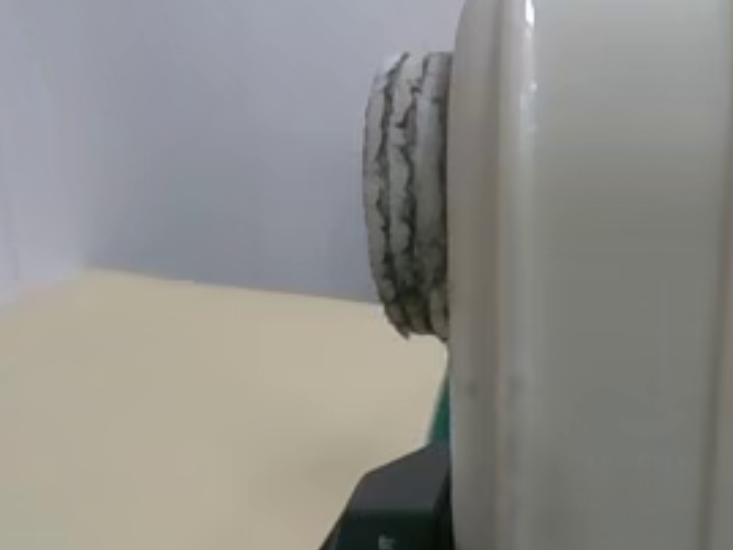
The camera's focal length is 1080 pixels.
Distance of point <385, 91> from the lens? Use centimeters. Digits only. 7.6
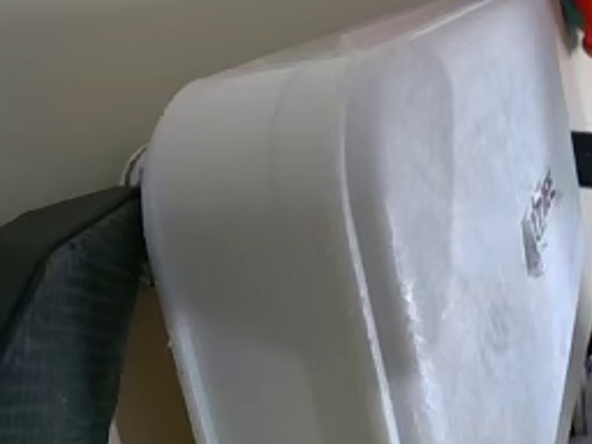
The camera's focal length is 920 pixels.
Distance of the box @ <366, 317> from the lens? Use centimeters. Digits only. 8.5
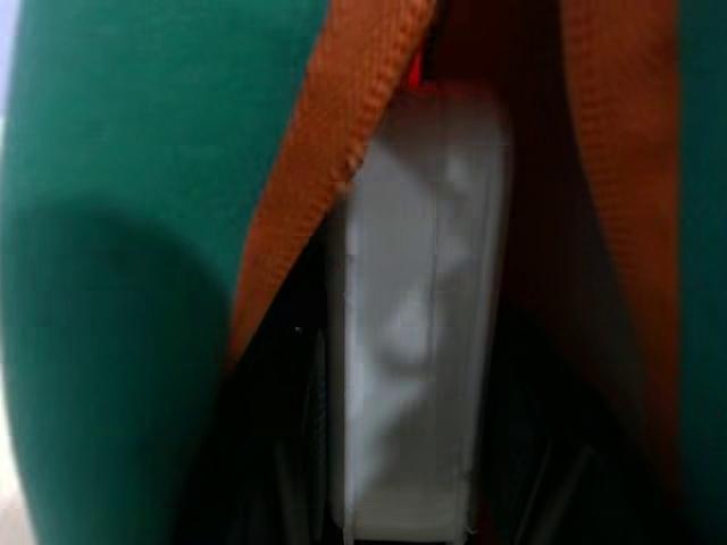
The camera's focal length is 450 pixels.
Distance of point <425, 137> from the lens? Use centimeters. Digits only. 6.1
